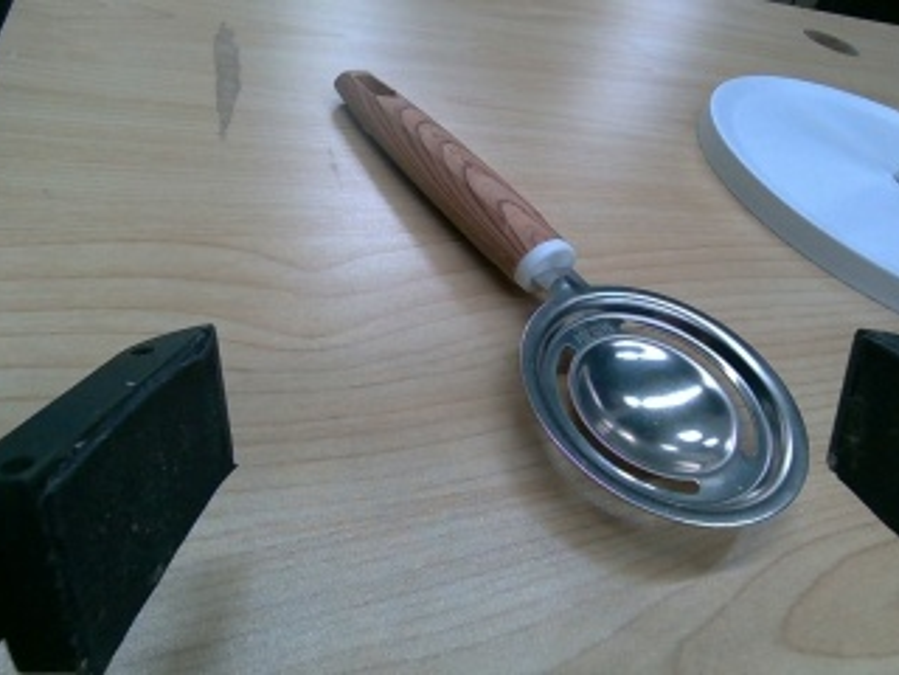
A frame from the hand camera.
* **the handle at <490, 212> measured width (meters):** 0.02
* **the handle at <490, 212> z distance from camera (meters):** 0.18
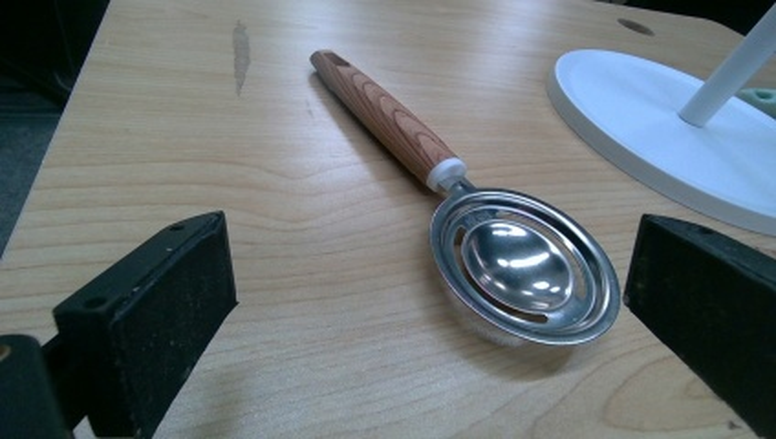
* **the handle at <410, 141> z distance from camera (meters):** 0.18
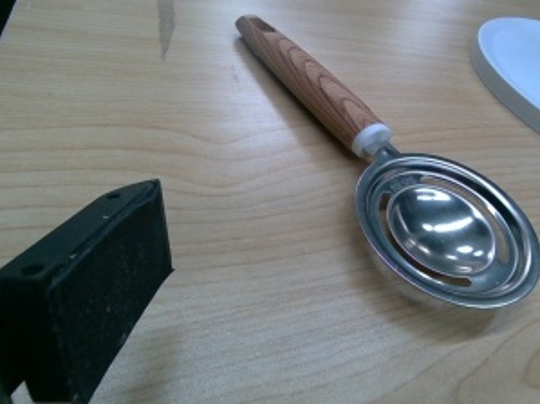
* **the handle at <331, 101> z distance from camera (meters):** 0.18
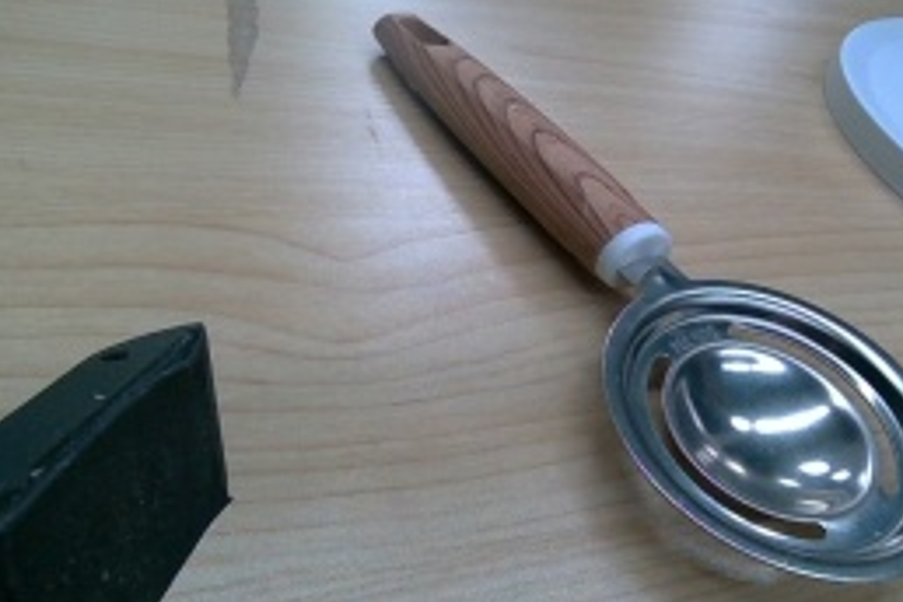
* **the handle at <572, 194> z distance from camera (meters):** 0.18
